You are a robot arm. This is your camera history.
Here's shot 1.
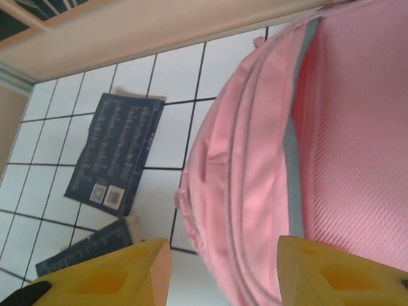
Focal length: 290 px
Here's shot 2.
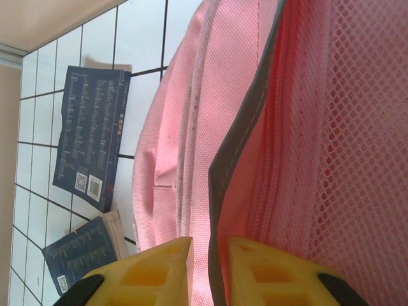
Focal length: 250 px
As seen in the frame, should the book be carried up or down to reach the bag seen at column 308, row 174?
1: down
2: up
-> 1
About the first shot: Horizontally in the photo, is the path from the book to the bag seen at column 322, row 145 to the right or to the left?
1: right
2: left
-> 1
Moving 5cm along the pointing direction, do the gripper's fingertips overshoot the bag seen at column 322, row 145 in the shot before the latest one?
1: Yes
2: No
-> 2
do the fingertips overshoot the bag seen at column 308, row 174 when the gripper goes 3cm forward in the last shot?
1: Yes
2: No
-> 1
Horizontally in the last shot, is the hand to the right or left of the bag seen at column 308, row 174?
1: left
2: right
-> 1
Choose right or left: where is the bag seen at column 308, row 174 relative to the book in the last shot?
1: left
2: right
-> 2
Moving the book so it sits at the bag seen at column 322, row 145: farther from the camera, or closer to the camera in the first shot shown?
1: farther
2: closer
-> 2
